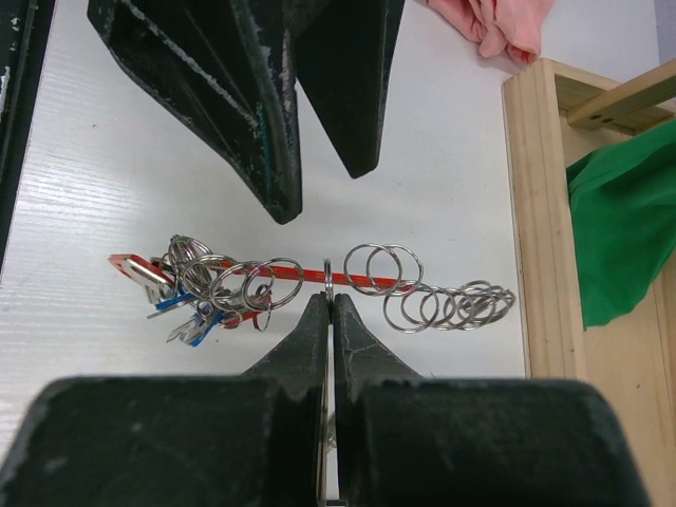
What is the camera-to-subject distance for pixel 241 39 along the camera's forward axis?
101 mm

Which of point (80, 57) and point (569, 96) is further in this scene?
point (569, 96)

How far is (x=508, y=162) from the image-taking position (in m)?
0.420

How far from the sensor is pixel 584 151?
1.540 feet

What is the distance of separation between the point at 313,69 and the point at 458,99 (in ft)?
0.941

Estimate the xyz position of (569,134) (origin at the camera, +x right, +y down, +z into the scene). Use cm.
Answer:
(26.3, -13.6, 46.3)

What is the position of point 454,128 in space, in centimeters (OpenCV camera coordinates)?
(11.3, -12.2, 39.7)

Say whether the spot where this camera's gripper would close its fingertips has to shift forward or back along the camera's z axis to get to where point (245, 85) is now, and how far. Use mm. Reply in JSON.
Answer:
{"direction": "back", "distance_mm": 37}

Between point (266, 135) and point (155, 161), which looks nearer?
point (266, 135)

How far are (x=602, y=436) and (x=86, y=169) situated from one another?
11.72 inches

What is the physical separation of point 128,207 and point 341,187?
0.515 feet

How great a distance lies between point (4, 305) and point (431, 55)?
1.292ft

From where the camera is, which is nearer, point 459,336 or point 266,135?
point 266,135

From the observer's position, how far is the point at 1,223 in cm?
23.6

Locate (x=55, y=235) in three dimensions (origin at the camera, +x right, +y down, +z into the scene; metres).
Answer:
(-0.171, -0.012, 0.247)

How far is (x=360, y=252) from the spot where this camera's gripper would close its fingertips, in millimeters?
185

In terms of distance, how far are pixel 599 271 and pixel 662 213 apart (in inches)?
3.28

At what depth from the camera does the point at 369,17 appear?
0.135 metres

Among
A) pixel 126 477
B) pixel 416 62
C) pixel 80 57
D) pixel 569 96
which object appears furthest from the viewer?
pixel 569 96

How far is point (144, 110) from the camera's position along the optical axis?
0.913 feet

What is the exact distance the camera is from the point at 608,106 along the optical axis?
0.427m

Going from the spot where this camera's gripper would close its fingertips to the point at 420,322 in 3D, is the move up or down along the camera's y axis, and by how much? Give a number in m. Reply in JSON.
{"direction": "down", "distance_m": 0.040}

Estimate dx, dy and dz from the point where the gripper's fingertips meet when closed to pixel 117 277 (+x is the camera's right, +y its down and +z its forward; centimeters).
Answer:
(-13.6, -0.3, 10.8)

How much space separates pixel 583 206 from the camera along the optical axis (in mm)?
408

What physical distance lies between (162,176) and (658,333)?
0.555m

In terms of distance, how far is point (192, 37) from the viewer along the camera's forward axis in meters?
0.115

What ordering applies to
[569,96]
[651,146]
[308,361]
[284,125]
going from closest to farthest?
[308,361] → [284,125] → [651,146] → [569,96]
